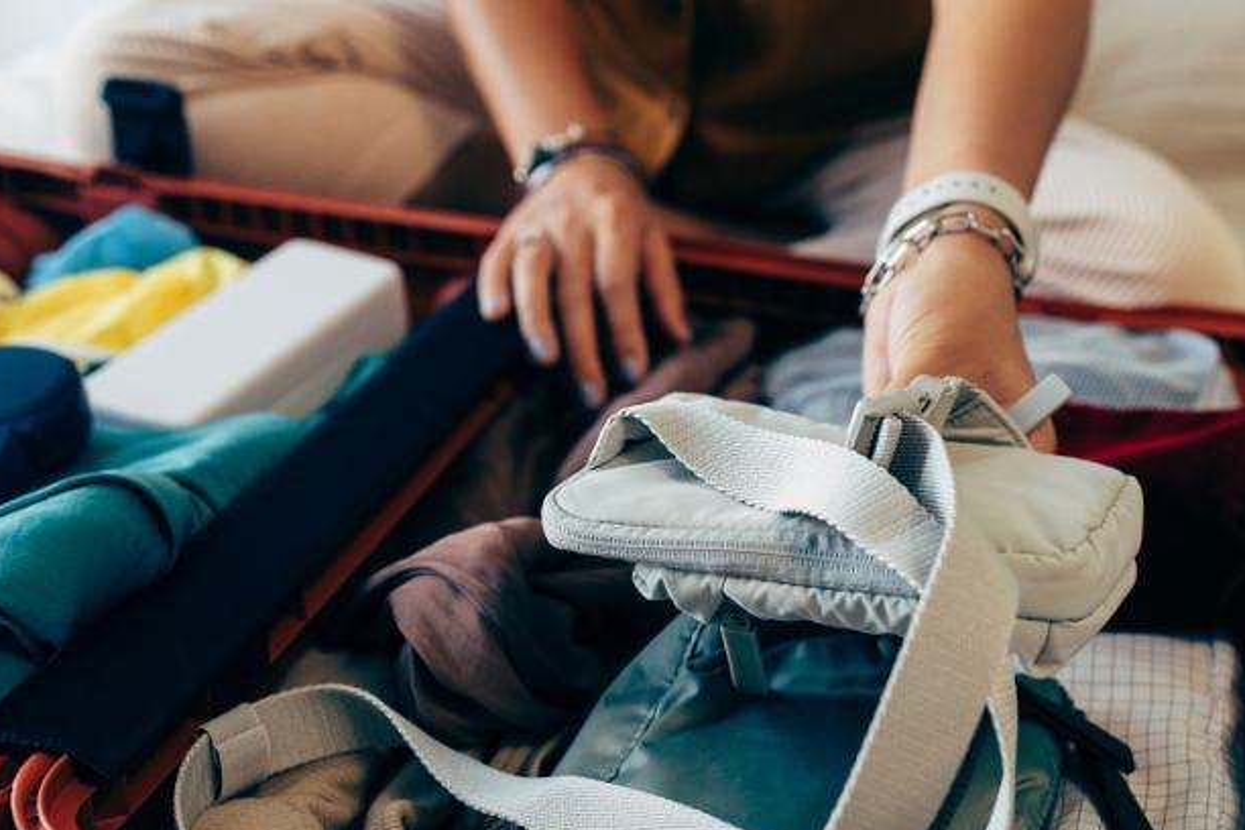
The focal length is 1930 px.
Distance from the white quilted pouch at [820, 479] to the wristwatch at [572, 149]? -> They're about 18 inches apart.
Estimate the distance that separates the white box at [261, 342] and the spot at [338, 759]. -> Roughly 11 inches.
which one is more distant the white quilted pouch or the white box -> The white box is further.
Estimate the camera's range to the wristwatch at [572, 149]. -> Looks like 41 inches.
